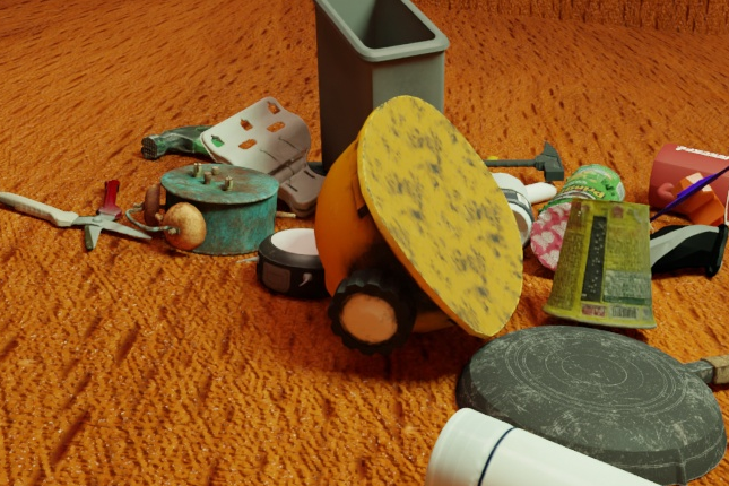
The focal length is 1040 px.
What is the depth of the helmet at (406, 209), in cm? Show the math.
Opposite edges: (391, 97), (391, 349)
Real size parallel to the image plane ≈ 21.9 cm
Size in the image = 349 - 97 = 252 px
Distance from the camera = focal length * real size / size in the image = 1040 * 21.9 / 252 = 90.4 cm
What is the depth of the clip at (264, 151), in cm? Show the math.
Opposite edges: (203, 131), (314, 206)
Real size parallel to the image plane ≈ 15.4 cm
Size in the image = sqrt((314 - 203)^2 + (206 - 131)^2) = 134 px
Distance from the camera = focal length * real size / size in the image = 1040 * 15.4 / 134 = 119.5 cm
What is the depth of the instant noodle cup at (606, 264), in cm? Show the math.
Opposite edges: (599, 200), (599, 325)
Real size parallel to the image plane ≈ 11.1 cm
Size in the image = 325 - 200 = 125 px
Distance from the camera = focal length * real size / size in the image = 1040 * 11.1 / 125 = 92.4 cm
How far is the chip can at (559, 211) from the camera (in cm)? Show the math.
Opposite edges: (614, 170), (533, 254)
Real size parallel to the image plane ≈ 12.7 cm
Size in the image = sqrt((614 - 533)^2 + (254 - 170)^2) = 117 px
Distance from the camera = focal length * real size / size in the image = 1040 * 12.7 / 117 = 112.9 cm
